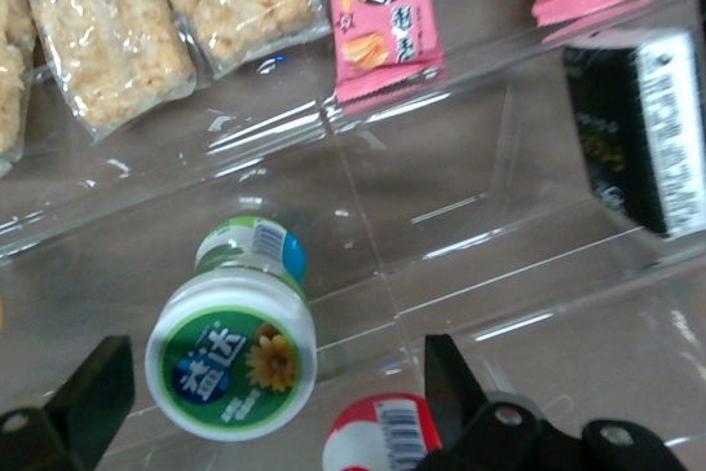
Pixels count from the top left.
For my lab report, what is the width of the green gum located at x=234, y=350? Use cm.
I'd say 5.2 centimeters.
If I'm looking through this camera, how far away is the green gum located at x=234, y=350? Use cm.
Maybe 15.6 centimeters.
